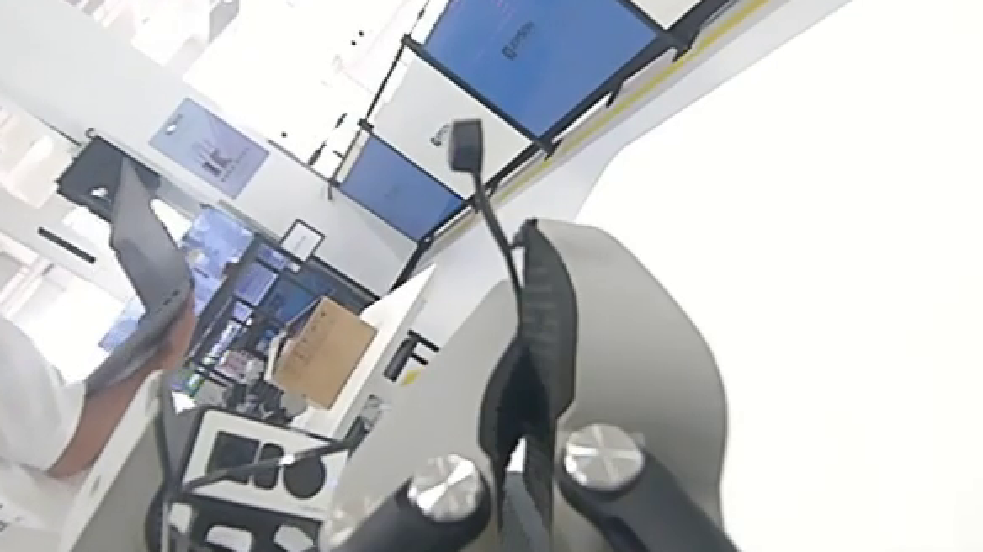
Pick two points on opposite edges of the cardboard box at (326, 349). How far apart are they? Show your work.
Actual size ≈ 22.4 cm
Edges: (298, 395), (349, 312)
Size in pixels = sqrt((349 - 298)^2 + (395 - 312)^2) = 97 px
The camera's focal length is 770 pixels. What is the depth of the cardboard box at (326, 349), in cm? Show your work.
Depth = focal length * actual size / size in pixels = 770 * 22.4 / 97 = 177.8 cm
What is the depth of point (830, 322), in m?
0.34
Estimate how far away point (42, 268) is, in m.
5.06
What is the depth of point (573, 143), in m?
3.86
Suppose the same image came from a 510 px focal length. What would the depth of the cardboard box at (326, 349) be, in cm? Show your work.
Depth = focal length * actual size / size in pixels = 510 * 22.4 / 97 = 117.8 cm
